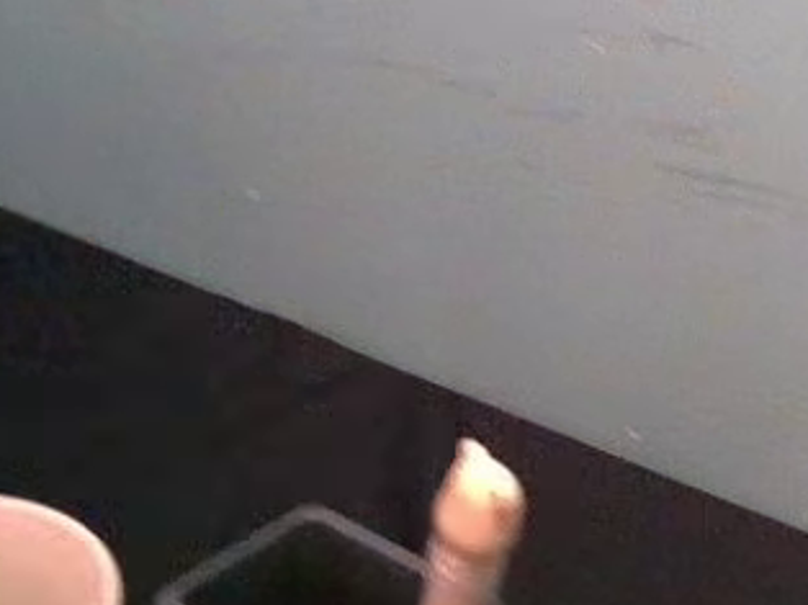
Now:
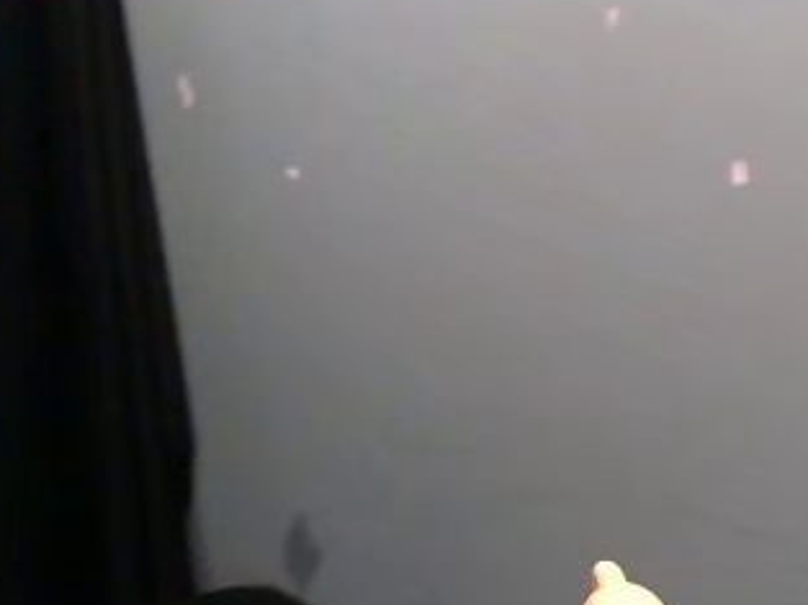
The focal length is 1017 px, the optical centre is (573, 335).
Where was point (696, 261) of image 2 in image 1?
out of view
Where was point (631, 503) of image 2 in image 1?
[333, 57]
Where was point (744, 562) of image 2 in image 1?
[441, 112]
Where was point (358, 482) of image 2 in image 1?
[27, 48]
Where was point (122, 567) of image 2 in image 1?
out of view
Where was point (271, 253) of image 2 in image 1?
out of view
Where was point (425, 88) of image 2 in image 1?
out of view
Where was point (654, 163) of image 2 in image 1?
out of view
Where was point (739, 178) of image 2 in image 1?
out of view
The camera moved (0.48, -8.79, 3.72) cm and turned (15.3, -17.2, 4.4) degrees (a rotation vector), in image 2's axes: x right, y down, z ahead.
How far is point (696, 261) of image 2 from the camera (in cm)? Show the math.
In image 1: out of view, so can't triangulate
Estimated depth ≈ 51.5 cm
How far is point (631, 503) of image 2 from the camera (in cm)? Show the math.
In image 1: (333, 57)
Lens distortion: small
Corrected for the turn = (333, 57) rotated by (-15.3, 17.2, -4.4) degrees = (638, 347)
Parallax in y = 347 - 503 = -156 px
Pixels from centre = 347 - 335 = 12 px
Depth = (focal length × move down - pixels from centre × move ahead) / parallax = (1017 × (-8.79) - 12 × 3.72) / (-156) = (-8939.43 - 44.64) / (-156) = -8984.07 / (-156) = 57.6 cm
